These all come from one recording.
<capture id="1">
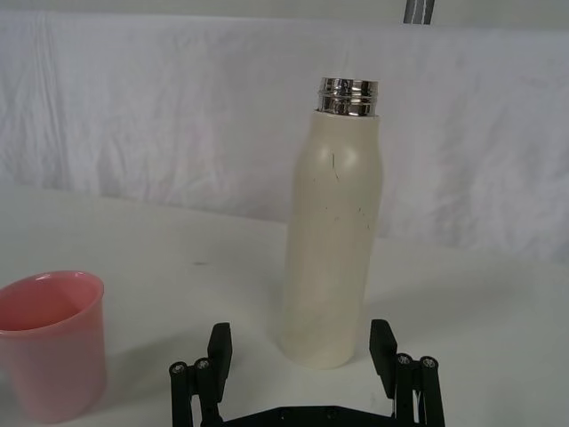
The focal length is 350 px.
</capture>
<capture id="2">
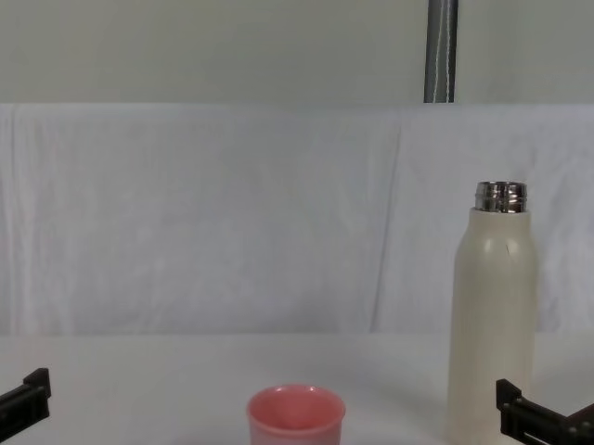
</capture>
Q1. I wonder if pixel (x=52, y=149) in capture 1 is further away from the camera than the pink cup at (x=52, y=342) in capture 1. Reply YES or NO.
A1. YES

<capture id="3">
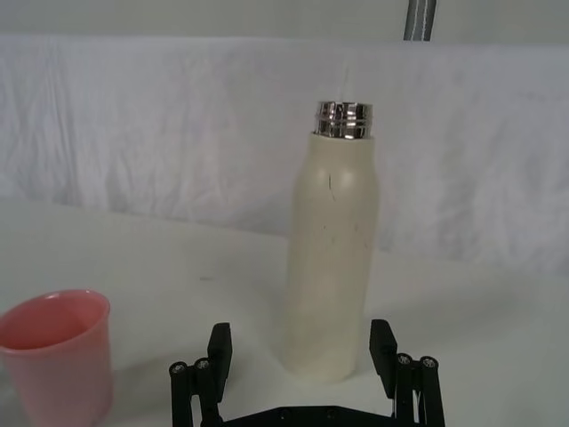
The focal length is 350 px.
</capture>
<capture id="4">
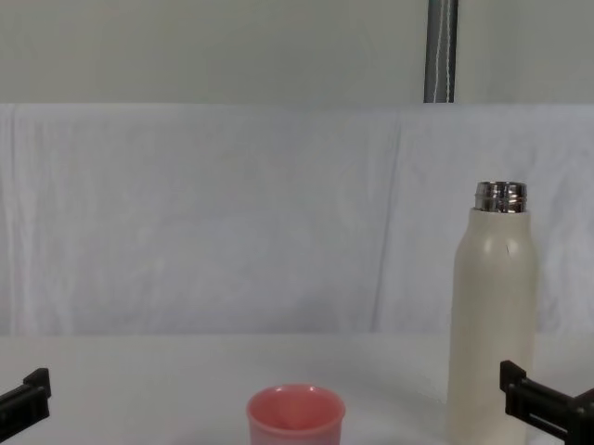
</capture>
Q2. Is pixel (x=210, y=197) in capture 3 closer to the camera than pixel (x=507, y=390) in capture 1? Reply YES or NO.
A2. NO

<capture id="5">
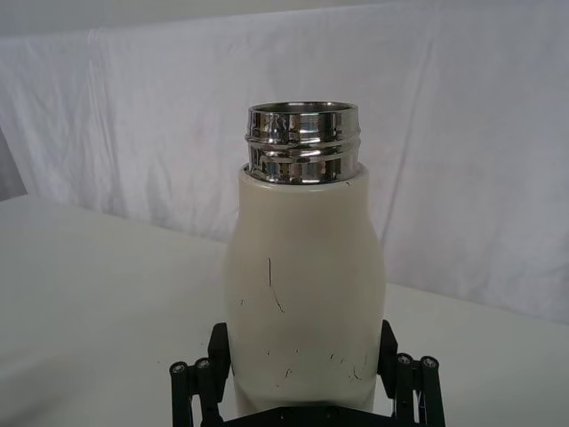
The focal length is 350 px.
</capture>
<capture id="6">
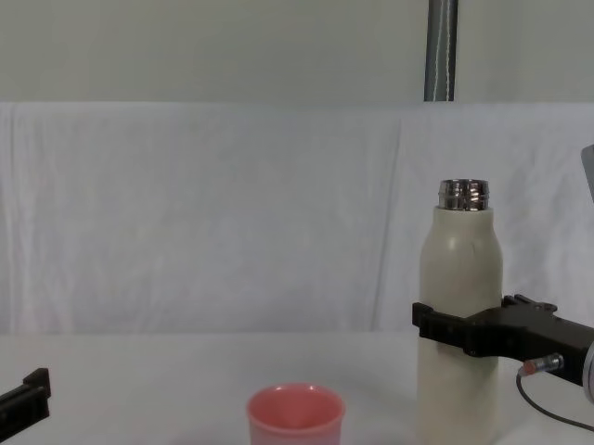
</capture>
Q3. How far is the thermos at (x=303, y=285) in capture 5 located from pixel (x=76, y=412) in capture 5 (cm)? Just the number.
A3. 25.3

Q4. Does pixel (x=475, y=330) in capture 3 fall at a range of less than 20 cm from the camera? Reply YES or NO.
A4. NO

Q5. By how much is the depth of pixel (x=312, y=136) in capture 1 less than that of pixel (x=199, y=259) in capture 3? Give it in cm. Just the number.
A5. 26.7

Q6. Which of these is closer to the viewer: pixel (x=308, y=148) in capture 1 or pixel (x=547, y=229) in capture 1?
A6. pixel (x=308, y=148) in capture 1

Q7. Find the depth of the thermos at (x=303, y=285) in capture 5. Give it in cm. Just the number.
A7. 12.4

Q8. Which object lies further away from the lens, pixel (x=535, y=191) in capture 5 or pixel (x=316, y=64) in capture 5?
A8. pixel (x=316, y=64) in capture 5

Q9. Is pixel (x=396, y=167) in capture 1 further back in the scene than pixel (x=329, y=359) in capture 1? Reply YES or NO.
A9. YES

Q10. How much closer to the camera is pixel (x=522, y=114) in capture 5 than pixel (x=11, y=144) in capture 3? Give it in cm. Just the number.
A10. 37.0

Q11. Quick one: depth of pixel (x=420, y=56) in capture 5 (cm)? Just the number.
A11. 37.8

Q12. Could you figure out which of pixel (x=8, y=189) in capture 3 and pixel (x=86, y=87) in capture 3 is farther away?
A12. pixel (x=8, y=189) in capture 3

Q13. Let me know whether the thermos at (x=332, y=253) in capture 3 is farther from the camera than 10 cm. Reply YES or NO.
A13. YES

